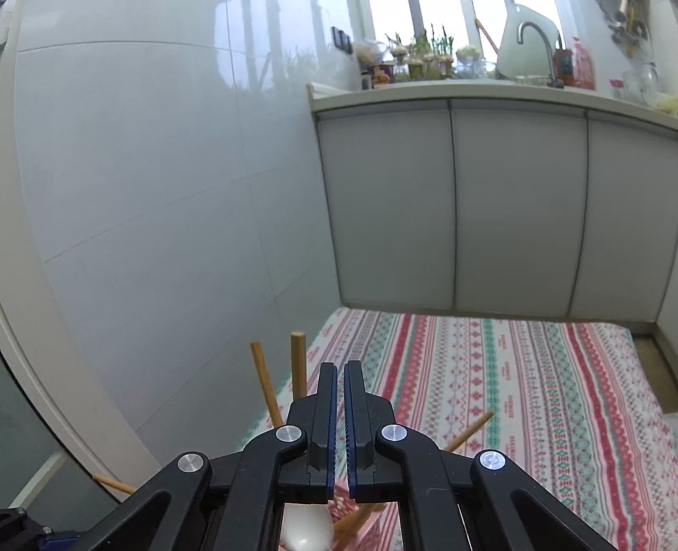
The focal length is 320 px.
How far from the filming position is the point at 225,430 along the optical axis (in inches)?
22.17

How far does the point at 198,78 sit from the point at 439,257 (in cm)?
76.8

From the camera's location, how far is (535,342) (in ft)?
1.457

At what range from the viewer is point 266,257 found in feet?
2.201

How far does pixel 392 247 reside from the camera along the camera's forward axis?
92.2cm

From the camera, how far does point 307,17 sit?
0.714 m

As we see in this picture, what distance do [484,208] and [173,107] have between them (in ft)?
2.538

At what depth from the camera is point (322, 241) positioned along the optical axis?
0.902 metres

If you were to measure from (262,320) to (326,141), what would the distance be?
1.740 ft

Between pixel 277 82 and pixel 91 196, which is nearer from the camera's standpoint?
pixel 91 196

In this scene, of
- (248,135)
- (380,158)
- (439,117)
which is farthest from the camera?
(380,158)

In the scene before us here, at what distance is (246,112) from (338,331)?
480 millimetres

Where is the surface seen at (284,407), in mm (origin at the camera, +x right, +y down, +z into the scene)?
(-78, 164, 400)

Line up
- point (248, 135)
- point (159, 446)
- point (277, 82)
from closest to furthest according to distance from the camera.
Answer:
1. point (159, 446)
2. point (248, 135)
3. point (277, 82)

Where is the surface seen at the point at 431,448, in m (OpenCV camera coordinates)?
(0.019, 0.035, 0.060)

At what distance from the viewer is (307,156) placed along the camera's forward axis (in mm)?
792

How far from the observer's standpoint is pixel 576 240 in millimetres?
727

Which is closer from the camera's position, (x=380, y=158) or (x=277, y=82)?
(x=277, y=82)

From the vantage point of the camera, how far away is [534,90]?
0.586 meters

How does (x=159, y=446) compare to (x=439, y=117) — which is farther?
(x=439, y=117)

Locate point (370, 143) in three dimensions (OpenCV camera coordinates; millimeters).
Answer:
(78, -394, 803)

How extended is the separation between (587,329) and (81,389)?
0.722 m

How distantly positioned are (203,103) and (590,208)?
0.986m
